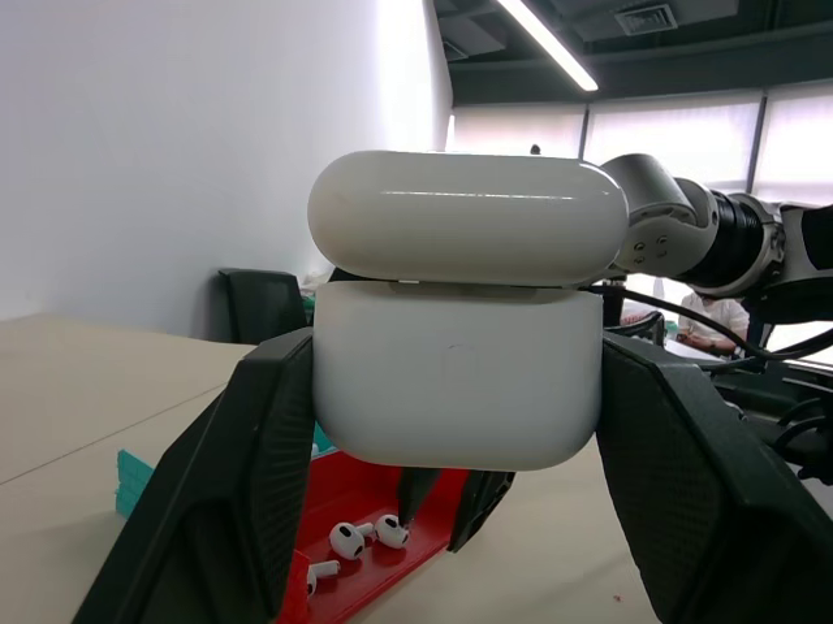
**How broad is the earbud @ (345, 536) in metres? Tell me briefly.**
I'd say 0.019 m.

